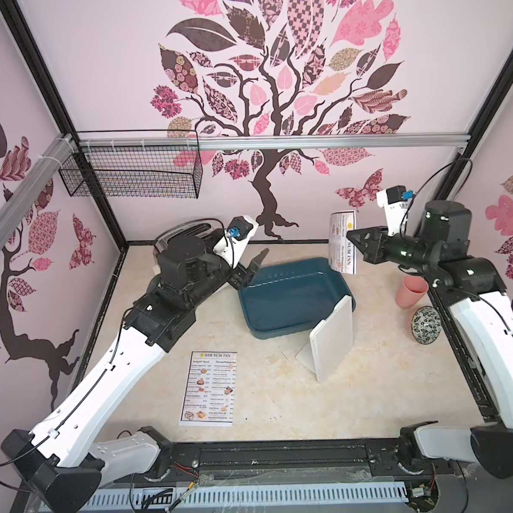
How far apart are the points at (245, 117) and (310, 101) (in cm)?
18.9
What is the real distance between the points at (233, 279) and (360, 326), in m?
0.577
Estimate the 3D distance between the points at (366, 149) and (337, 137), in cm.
11.3
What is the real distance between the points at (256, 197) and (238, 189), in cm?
7.2
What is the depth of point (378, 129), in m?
0.949
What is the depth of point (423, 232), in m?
0.529
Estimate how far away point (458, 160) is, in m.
0.991
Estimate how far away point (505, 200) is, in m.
0.842
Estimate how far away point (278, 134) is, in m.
0.951
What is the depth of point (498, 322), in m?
0.436
